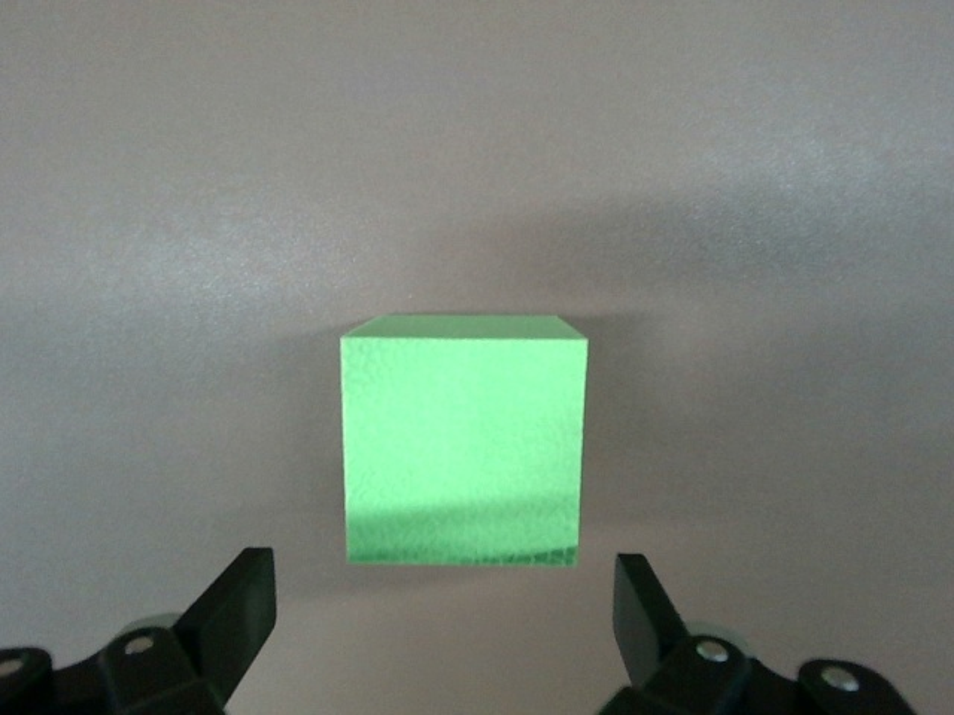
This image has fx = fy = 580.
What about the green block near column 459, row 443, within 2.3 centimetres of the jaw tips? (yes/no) No
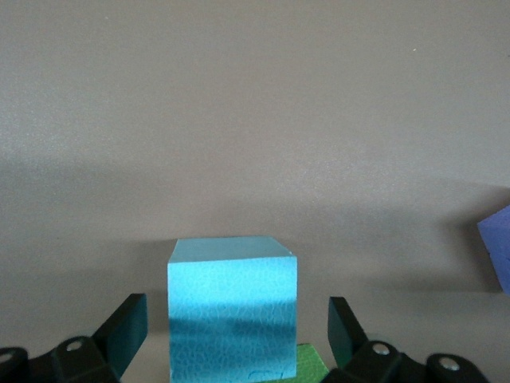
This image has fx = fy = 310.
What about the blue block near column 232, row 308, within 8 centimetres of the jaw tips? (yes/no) Yes
